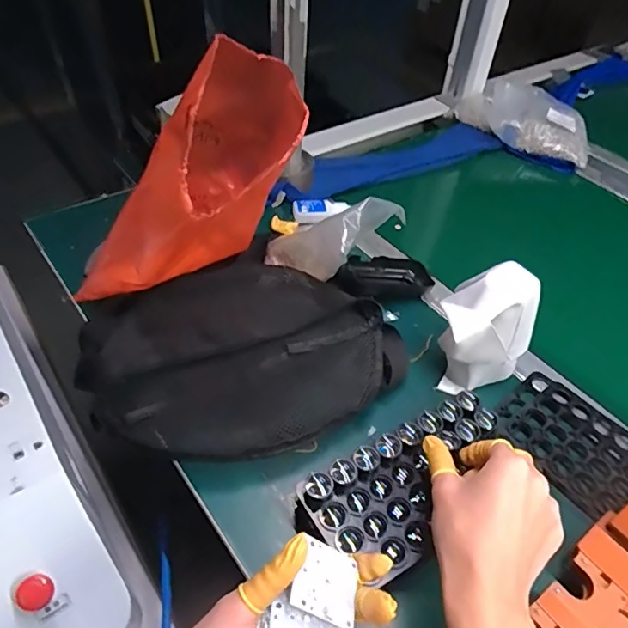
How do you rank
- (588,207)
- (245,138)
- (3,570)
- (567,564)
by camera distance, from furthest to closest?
(588,207) > (245,138) > (3,570) > (567,564)

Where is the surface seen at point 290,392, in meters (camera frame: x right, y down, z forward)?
(-0.022, 0.074, 0.472)

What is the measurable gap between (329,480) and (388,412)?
0.411 feet

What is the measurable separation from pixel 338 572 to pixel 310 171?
593mm

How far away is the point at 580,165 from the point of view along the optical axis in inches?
33.76

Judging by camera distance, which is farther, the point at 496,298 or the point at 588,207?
the point at 588,207

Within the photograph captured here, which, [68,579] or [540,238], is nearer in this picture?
[68,579]

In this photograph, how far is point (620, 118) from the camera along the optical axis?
1201mm

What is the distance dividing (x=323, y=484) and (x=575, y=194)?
0.739m

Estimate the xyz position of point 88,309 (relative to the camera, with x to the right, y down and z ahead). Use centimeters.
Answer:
(-25.9, -0.4, 58.6)

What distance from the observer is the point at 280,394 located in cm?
47.0

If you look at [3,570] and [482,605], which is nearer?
[482,605]

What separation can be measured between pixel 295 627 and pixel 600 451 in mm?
347

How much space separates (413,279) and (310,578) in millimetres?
420

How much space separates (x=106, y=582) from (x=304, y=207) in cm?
50.6

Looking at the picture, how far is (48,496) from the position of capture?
0.457m

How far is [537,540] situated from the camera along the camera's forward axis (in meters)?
0.321

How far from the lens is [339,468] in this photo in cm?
40.7

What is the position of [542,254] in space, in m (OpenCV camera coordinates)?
(0.444, -0.113, 0.981)

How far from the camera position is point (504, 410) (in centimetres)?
50.3

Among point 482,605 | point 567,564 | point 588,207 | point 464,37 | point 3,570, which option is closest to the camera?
point 482,605

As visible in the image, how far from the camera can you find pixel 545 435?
48.2 centimetres

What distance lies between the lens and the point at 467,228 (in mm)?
1048
